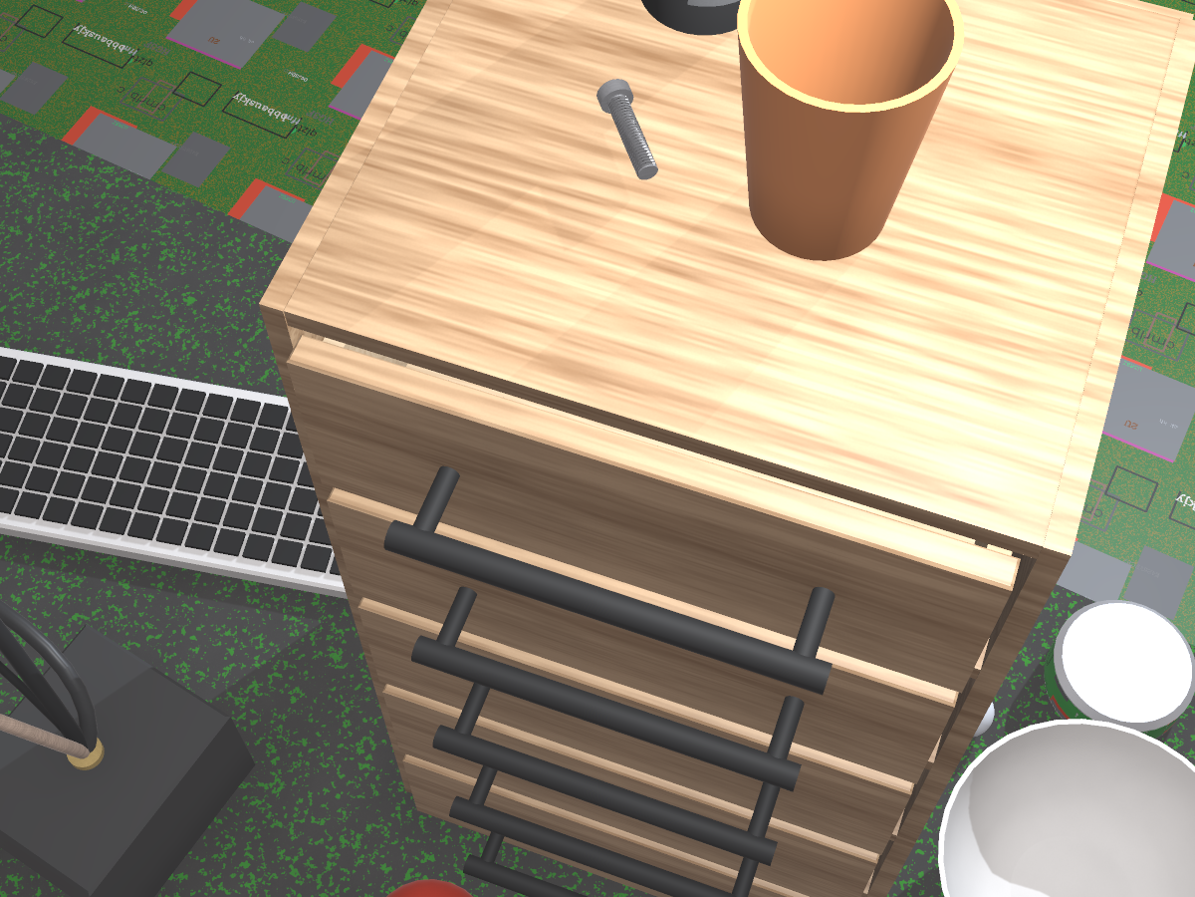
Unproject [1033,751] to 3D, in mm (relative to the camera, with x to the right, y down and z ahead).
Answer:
(252, 175, 993)

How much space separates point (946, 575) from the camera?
54.7 cm

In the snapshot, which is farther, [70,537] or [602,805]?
[70,537]

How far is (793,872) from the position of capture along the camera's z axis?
857mm

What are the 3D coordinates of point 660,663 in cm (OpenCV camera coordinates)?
(2.5, 8.6, 69.0)

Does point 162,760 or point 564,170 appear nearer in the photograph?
point 564,170

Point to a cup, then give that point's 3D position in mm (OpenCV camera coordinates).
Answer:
(831, 149), at (72, -91, 527)

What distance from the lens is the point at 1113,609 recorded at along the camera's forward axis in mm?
1044

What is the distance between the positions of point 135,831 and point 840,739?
429mm

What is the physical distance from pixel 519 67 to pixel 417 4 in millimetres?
1790

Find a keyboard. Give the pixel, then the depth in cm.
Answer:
[159,472], 111.1 cm

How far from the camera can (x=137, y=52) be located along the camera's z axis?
230.5cm

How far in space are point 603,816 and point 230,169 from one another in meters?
1.503

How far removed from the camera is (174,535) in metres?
1.089

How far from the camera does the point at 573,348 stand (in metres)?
0.572

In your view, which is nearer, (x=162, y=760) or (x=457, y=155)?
(x=457, y=155)

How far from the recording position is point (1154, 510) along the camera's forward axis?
6.434ft

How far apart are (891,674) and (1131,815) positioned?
0.439 metres

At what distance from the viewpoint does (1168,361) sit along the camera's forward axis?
206.1 centimetres
